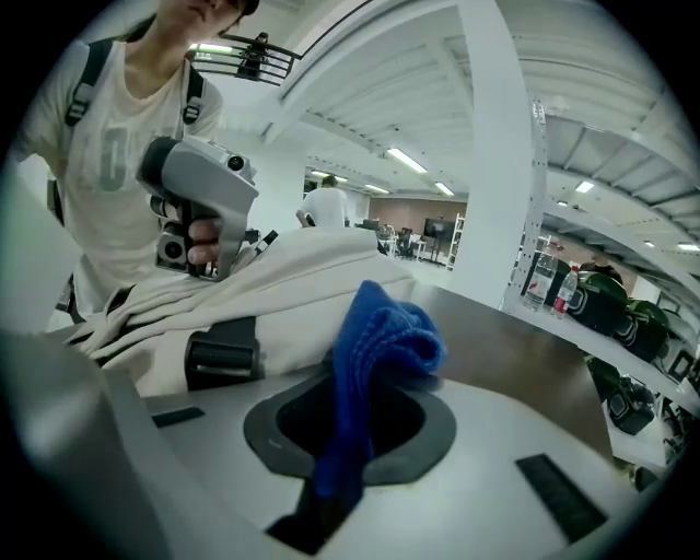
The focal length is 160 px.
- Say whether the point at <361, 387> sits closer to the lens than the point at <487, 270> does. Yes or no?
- Yes
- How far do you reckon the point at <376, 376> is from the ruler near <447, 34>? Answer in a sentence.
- I can't tell, because I don't see any ruler.
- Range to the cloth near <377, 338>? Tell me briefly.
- Looks like 85 mm.
